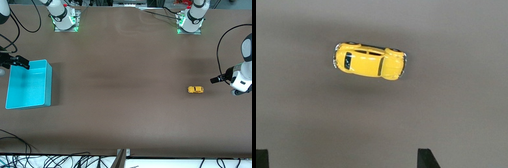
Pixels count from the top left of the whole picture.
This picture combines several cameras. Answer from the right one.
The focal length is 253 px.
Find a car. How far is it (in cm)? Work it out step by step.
Position in the image: (369, 61)
Endpoints: (333, 55), (404, 66)
Apparent size = sqrt((404 - 333)**2 + (66 - 55)**2) = 72 px
Physical size ~ 10.9 cm
Distance = focal length * physical size / apparent size = 253 * 10.9 / 72 = 38.3 cm
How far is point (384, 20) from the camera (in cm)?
38.8
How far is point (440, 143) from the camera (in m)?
0.445
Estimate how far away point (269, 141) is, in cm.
44.6
